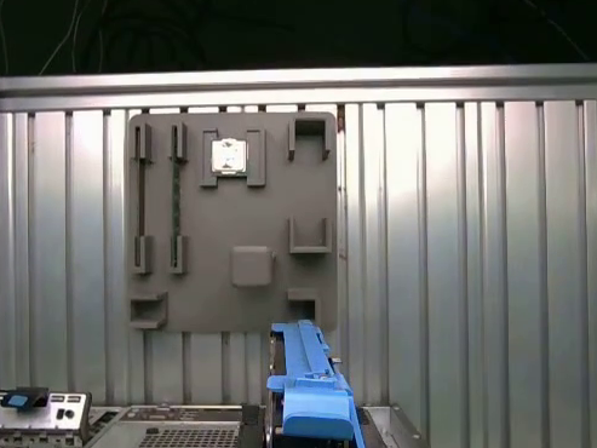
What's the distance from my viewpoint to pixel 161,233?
46.8 cm
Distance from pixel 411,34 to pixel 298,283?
109.8 cm
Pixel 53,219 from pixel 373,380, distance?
36.5 cm
